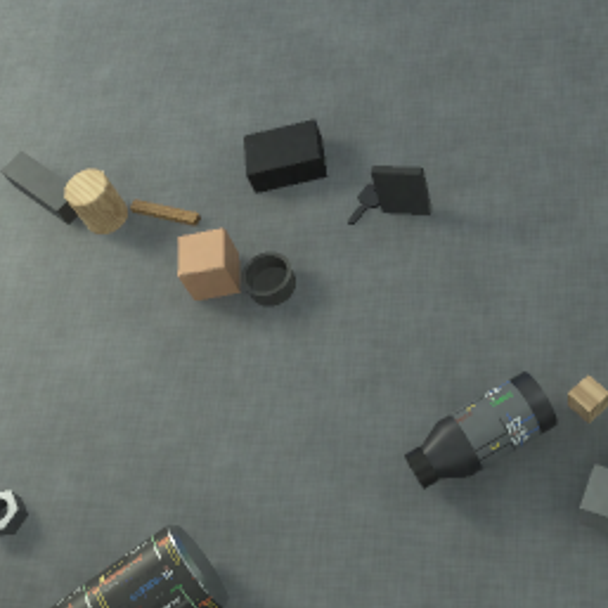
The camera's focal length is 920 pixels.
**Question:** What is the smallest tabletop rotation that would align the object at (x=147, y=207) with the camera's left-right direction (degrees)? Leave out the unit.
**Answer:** 24

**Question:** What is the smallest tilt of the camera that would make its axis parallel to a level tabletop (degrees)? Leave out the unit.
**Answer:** 55

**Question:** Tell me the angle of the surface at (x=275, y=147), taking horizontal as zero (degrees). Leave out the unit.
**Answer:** 0

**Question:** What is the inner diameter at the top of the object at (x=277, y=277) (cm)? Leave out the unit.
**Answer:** 4

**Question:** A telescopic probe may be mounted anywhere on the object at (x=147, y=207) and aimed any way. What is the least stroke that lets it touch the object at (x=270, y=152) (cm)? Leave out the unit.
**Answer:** 6

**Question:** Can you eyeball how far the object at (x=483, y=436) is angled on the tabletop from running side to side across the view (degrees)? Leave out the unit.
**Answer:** 26

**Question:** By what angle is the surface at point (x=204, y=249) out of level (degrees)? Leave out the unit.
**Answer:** 0

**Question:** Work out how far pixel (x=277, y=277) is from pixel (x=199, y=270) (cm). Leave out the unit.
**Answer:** 7

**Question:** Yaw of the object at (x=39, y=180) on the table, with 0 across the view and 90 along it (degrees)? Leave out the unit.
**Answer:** 42

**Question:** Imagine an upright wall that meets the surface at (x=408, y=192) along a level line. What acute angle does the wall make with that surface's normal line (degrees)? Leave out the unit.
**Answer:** 90

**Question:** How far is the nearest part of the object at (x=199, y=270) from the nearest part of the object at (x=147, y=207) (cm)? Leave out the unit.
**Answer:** 4

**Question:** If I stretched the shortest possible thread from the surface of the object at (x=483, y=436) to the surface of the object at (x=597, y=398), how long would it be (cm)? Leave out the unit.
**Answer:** 2

